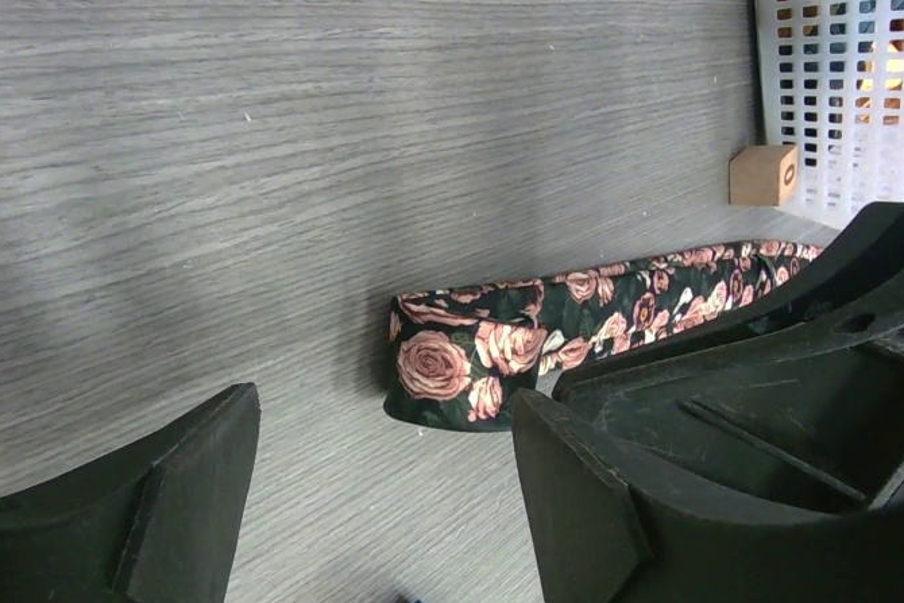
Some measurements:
Q1. How far am I from the white basket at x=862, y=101, measured at the fingertips? Tell me briefly.
A1. That's about 35.1 centimeters.

